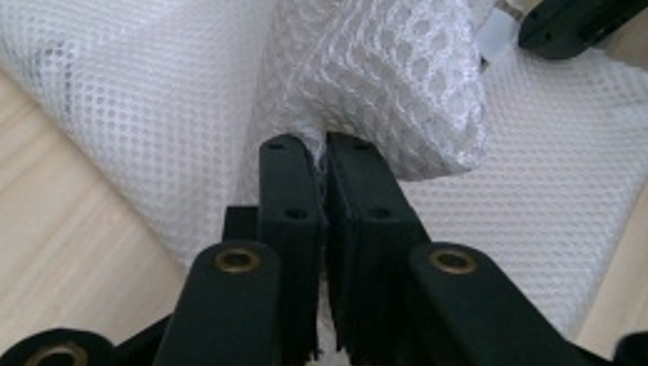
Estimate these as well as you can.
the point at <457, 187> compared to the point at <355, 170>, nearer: the point at <355, 170>
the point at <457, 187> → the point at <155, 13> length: 14.0 centimetres
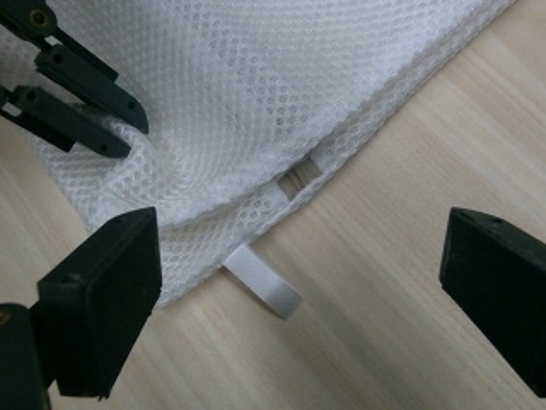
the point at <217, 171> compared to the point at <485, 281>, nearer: the point at <485, 281>
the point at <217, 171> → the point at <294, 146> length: 3.1 centimetres
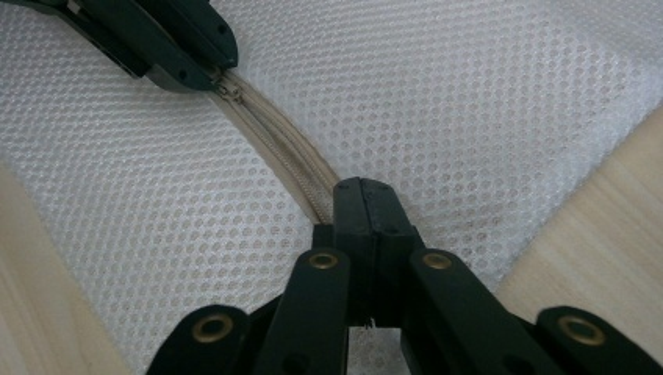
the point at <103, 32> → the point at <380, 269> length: 10.3 centimetres
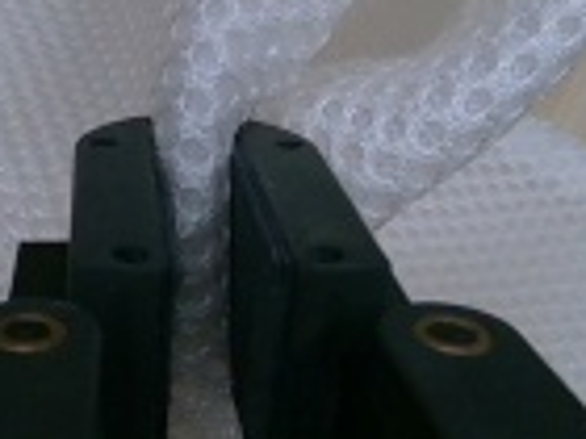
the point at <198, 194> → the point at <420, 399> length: 4.5 centimetres
